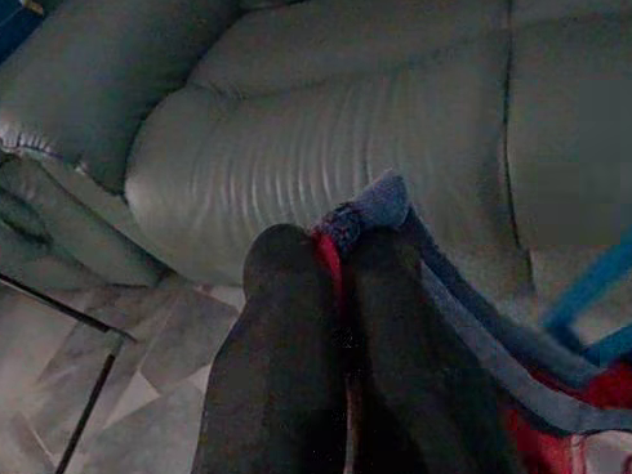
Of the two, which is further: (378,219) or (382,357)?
(378,219)

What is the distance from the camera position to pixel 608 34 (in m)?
0.495

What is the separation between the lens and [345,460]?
6.7 centimetres

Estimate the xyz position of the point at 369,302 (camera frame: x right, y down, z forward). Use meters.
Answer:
(0.007, 0.009, 0.072)

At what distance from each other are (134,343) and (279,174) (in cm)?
60.1

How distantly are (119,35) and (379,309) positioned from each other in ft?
2.736

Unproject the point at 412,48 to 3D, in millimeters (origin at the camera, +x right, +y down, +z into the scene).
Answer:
(116, -230, 629)

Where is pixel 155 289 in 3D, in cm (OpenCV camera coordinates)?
(-34.2, 11.1, 109.3)

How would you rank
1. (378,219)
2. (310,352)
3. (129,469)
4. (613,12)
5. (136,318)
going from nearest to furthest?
1. (310,352)
2. (378,219)
3. (613,12)
4. (129,469)
5. (136,318)

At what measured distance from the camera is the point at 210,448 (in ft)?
0.192

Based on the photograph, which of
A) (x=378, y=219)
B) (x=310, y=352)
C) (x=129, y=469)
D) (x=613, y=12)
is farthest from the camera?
(x=129, y=469)

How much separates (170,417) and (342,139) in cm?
61.9

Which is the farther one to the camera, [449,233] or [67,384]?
[67,384]

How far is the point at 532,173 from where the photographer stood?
1.624 ft

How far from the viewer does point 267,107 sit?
676 millimetres

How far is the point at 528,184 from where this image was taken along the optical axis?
0.501 metres

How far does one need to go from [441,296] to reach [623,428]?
11.8cm

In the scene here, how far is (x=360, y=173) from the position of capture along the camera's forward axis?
0.567 m

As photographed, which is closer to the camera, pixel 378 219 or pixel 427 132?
pixel 378 219

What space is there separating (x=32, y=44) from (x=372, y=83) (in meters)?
0.584

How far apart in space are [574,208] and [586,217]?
0.050 ft

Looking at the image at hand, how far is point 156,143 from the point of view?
0.735 m

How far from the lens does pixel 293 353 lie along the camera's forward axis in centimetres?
6.2
